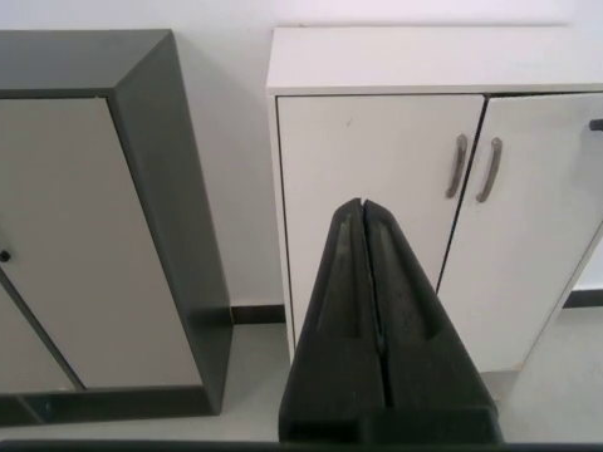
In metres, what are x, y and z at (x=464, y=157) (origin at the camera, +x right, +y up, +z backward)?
(0.197, 0.083, -0.497)

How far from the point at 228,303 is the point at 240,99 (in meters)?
0.521

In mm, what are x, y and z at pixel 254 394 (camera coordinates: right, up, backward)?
(-111, -396, -979)

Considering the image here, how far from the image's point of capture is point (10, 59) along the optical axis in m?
0.546

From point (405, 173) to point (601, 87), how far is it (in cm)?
24.0

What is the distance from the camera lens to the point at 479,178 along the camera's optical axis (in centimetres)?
52.5

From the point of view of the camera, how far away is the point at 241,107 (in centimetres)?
75.3

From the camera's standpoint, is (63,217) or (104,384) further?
(104,384)

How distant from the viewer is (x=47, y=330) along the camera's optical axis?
72.1 cm

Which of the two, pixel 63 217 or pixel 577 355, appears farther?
pixel 577 355

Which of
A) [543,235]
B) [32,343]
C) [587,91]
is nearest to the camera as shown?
[587,91]

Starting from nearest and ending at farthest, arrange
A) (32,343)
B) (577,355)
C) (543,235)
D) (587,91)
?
(587,91), (543,235), (32,343), (577,355)

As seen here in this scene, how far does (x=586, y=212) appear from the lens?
0.567 m

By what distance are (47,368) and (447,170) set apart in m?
0.782

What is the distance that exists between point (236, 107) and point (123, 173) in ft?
0.974

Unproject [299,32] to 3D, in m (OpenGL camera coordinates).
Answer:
(-0.003, 0.299, -0.647)

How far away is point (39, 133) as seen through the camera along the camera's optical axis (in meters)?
0.488

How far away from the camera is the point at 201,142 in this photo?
797 mm

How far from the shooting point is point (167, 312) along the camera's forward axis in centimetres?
68.4

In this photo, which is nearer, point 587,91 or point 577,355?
point 587,91

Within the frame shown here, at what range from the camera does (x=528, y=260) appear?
2.052ft

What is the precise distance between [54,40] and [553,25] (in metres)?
0.778

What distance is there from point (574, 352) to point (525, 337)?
1.232 ft
